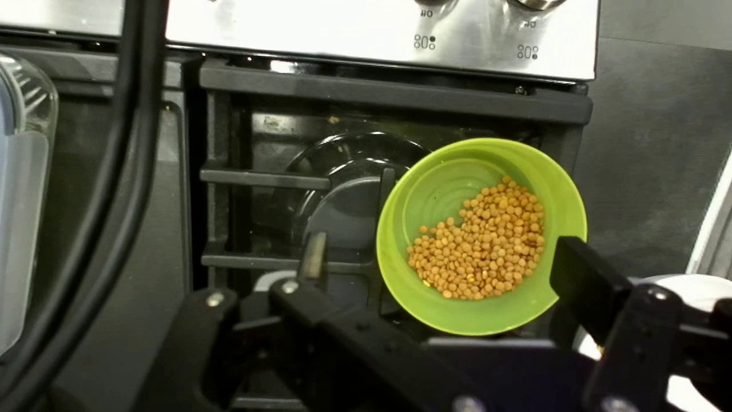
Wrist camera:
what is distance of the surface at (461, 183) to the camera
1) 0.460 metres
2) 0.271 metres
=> 2) 0.271 metres
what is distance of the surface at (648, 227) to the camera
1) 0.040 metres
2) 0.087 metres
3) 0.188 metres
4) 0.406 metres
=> 4) 0.406 metres
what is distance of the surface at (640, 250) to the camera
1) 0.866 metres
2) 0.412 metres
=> 2) 0.412 metres
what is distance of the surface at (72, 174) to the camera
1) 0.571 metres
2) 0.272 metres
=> 2) 0.272 metres
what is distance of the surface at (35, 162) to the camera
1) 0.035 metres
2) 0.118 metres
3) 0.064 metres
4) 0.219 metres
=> 4) 0.219 metres
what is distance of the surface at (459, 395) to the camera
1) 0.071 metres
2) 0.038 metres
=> 1) 0.071 metres
